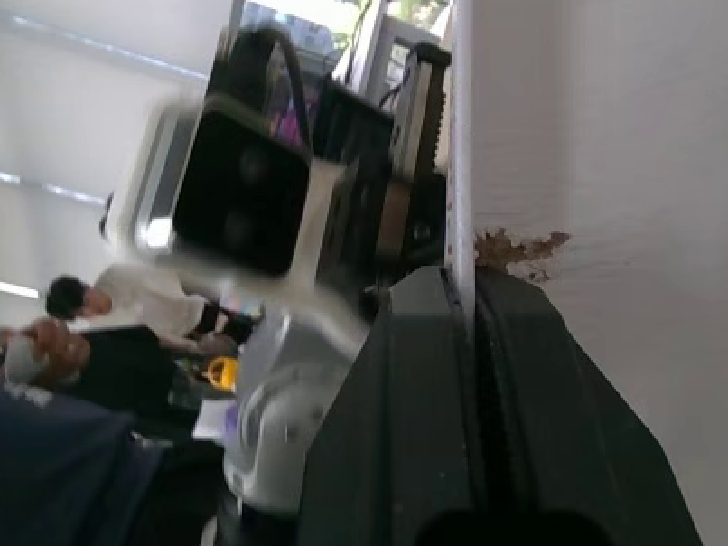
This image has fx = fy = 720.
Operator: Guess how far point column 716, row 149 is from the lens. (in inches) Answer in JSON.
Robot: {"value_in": 4.6}
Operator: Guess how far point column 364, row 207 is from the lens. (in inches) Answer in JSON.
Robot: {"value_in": 8.5}
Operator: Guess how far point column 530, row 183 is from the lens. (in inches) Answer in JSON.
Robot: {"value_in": 4.3}
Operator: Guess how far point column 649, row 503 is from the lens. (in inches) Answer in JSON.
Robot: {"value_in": 2.4}
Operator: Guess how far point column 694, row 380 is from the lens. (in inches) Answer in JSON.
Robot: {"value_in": 4.2}
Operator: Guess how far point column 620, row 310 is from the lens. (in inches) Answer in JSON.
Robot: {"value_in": 4.3}
